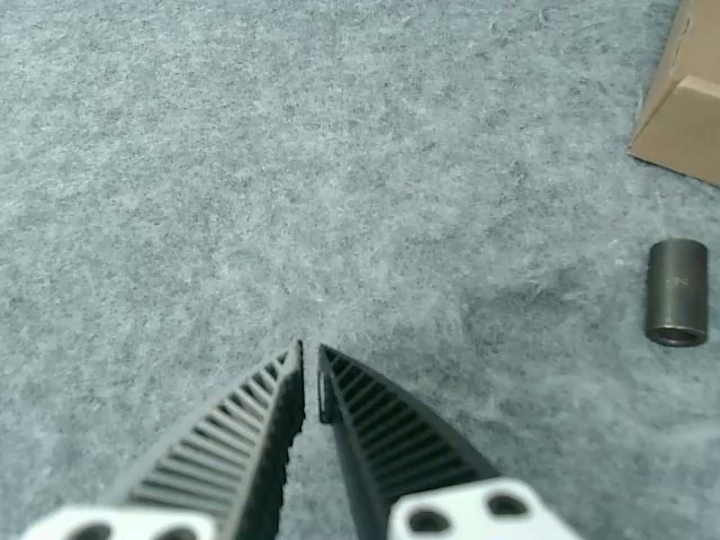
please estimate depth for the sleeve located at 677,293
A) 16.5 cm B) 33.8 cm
A)
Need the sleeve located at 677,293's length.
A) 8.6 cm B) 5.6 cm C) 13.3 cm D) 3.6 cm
D)
